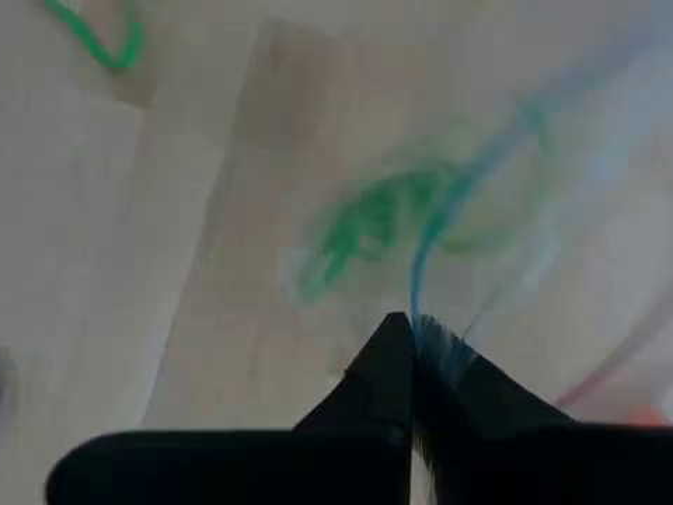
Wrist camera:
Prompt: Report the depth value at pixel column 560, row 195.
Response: 25.6 cm.

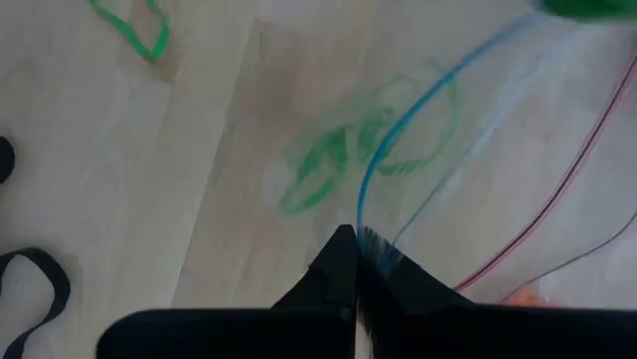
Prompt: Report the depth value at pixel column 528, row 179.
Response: 27.2 cm.

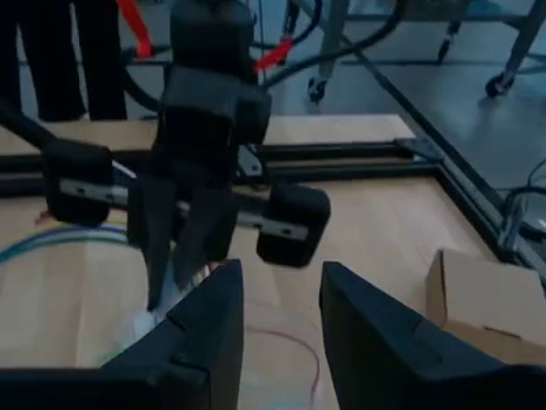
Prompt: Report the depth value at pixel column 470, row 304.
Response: 46.0 cm.

